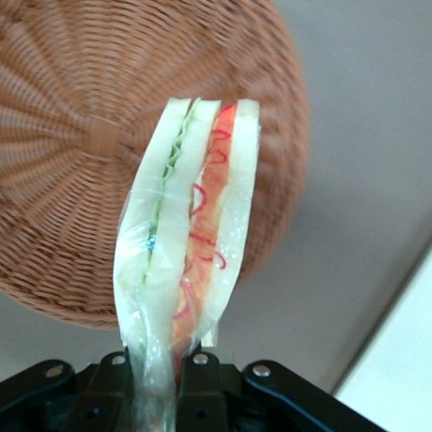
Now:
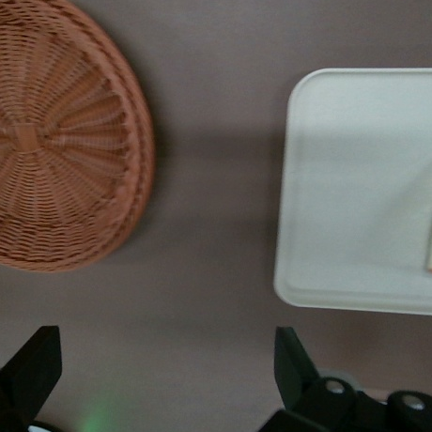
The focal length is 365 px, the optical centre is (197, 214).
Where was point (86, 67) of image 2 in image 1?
[227, 85]
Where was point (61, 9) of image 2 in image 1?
[261, 9]
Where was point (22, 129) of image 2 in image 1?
[101, 125]
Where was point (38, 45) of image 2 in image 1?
[176, 32]
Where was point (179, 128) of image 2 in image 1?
[304, 201]
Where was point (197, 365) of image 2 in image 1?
out of view
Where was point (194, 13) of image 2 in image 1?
[390, 78]
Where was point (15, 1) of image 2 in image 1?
out of view
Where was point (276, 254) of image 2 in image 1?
[346, 381]
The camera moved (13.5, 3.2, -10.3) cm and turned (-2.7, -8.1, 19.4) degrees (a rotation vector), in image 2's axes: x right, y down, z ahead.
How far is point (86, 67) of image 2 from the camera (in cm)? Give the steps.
Same point in image 1: (227, 85)
Lens distortion: small
Without the rotation = (227, 85) rotated by (2.7, 8.1, -19.4) degrees = (230, 52)
Shift in x = 230 - 86 = 144 px
Pixels from centre = 230 - 197 = 33 px
Depth = (focal length * move right - pixels from centre * move ahead) / shift = (365 * 13.5 - 33 * (-10.3)) / 144 = (4927.5 - (-339.9)) / 144 = 5267.4 / 144 = 36.6 cm
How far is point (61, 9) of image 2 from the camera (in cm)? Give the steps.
Same point in image 1: (261, 9)
Lens distortion: small
Without the rotation = (261, 9) rotated by (2.7, 8.1, -19.4) degrees = (238, -38)
Shift in x = 238 - 61 = 177 px
Pixels from centre = 238 - 197 = 41 px
Depth = (focal length * move right - pixels from centre * move ahead) / shift = (365 * 13.5 - 41 * (-10.3)) / 177 = (4927.5 - (-422.3)) / 177 = 5349.8 / 177 = 30.2 cm
